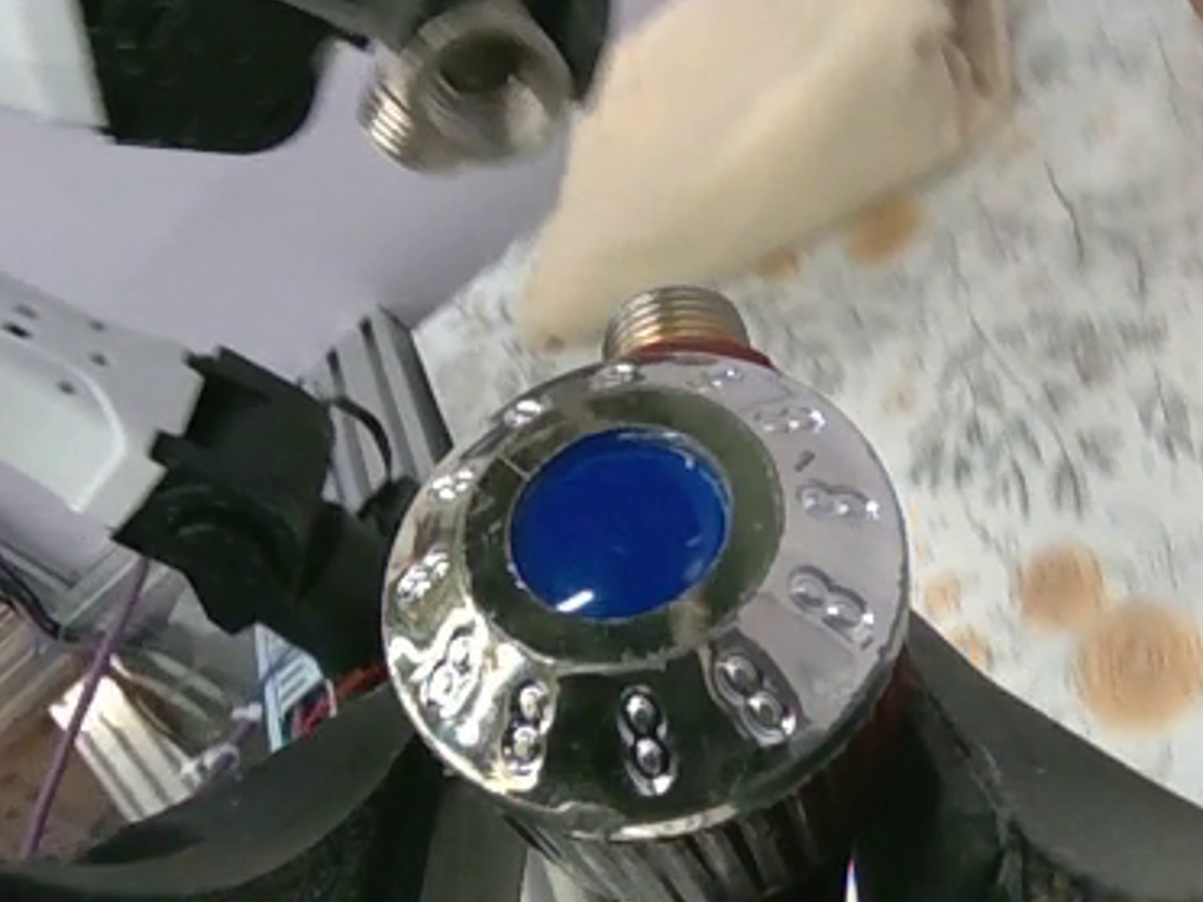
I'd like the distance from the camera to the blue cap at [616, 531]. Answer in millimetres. Its depth is about 88 millimetres.
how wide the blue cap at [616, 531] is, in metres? I'd say 0.016 metres.
